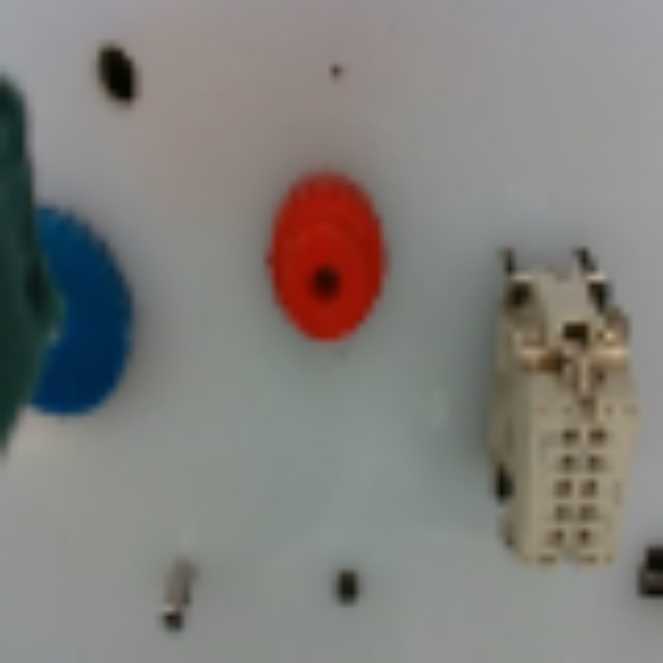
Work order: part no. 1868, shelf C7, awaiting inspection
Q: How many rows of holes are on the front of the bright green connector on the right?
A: The connector on the right is beige, not bright green, and it shows five rows of holes.
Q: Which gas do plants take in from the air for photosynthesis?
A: Plants take in carbon dioxide for photosynthesis.
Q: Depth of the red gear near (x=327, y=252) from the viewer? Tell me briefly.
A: Looks like 0.277 m.
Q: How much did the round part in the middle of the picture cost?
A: The photo doesn't show its price, so I can't tell.
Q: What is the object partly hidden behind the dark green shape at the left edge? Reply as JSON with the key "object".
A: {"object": "blue gear"}
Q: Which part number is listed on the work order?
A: The part number listed is 1868.
